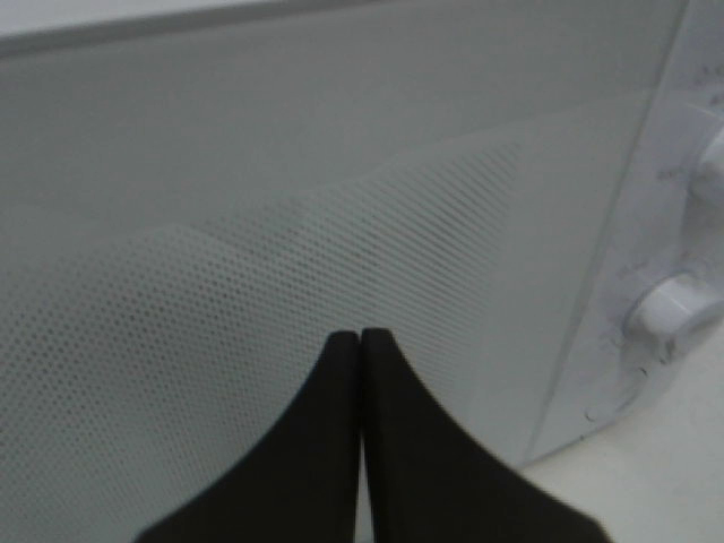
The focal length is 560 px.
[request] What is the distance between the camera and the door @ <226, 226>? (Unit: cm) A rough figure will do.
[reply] 13
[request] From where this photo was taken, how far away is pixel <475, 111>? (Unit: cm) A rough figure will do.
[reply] 15
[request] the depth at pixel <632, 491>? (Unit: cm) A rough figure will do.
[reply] 28
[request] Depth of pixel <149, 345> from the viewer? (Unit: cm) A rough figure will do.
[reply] 13
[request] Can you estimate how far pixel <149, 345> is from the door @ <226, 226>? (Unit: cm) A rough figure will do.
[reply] 3
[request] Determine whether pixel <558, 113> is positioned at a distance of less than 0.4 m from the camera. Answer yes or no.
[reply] Yes
